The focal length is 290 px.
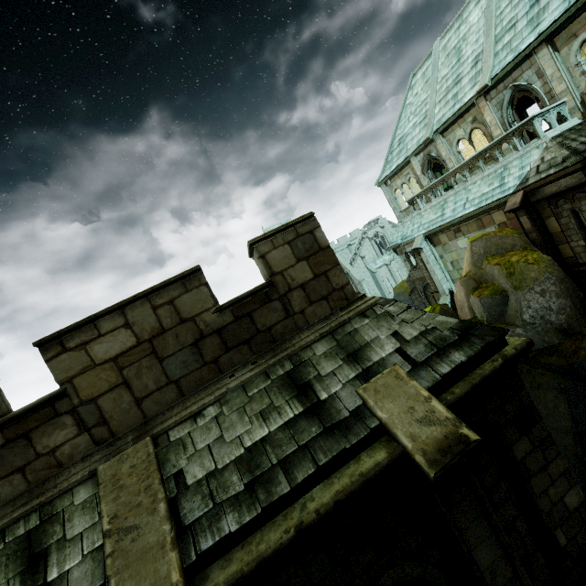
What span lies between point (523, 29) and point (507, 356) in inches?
705

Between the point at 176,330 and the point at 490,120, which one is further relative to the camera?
the point at 490,120

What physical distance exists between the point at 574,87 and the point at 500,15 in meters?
6.28

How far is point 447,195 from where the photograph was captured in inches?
709

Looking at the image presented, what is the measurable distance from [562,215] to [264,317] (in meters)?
14.7

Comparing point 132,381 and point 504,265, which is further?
point 504,265

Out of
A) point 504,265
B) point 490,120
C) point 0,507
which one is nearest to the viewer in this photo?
point 0,507

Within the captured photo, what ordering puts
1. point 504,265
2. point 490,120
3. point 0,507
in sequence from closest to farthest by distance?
point 0,507, point 504,265, point 490,120

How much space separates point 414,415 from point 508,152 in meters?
18.3

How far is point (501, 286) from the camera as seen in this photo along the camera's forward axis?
12.6m

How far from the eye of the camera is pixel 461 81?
17.4m

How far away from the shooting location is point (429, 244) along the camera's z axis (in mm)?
19766

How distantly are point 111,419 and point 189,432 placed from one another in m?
1.26

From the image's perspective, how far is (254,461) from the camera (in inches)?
161

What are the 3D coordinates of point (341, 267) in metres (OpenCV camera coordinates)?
(0.93, -0.49, 5.67)

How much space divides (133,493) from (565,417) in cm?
1337

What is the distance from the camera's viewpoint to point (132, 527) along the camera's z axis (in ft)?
12.2

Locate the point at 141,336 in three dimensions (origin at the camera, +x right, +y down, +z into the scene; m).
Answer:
(-2.46, 0.71, 4.77)

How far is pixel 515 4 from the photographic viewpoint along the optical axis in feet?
47.3

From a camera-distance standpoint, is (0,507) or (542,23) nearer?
(0,507)

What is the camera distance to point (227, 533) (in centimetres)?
358

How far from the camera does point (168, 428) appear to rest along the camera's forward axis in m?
4.51

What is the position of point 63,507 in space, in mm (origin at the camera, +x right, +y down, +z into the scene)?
(-3143, 2943, 4016)
